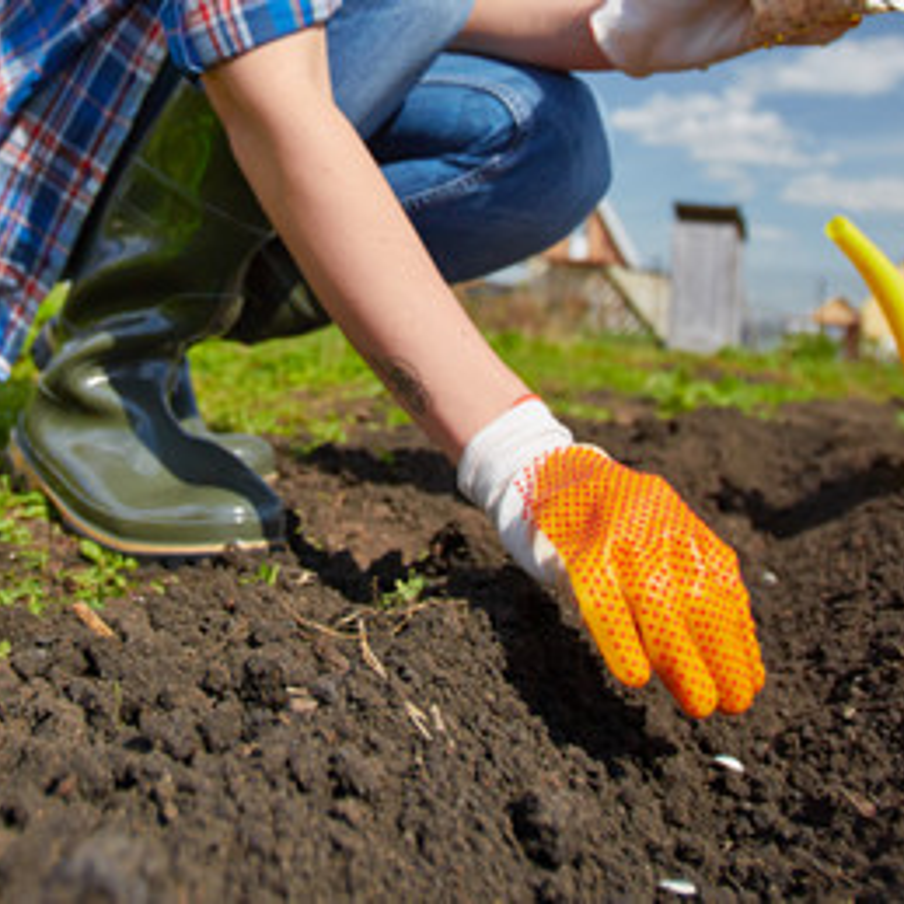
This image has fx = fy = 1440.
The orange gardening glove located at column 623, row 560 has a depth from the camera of 71.4 centimeters.
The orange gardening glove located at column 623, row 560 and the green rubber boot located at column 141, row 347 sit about 49.2 centimeters from each other.
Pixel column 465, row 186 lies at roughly 110.4 centimeters from the camera.
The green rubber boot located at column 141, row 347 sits 109.7 centimeters from the camera.
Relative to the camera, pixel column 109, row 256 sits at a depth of 106.3 centimeters.
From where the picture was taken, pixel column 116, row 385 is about 109.3 centimeters away.
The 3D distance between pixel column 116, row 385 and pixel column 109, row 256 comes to 9.9 centimeters.
